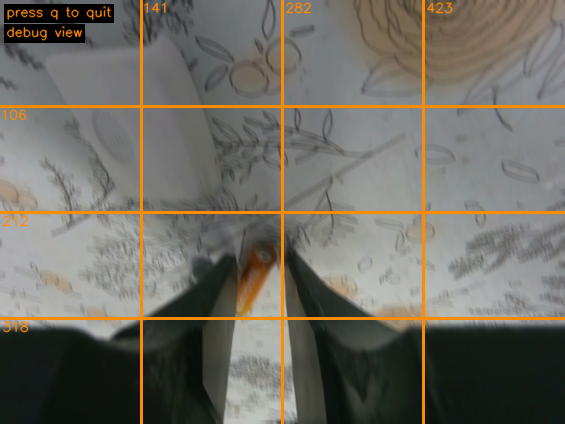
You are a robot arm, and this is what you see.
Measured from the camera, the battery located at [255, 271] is 14.3 centimeters away.
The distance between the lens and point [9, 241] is 16.0 centimeters.
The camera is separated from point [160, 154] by 10.9 centimeters.
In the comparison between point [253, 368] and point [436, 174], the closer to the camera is point [436, 174].
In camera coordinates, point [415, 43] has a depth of 8.6 centimeters.
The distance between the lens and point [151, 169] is 11.5 centimeters.
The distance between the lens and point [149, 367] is 4.4 centimeters.
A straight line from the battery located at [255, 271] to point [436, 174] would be 7.0 centimeters long.
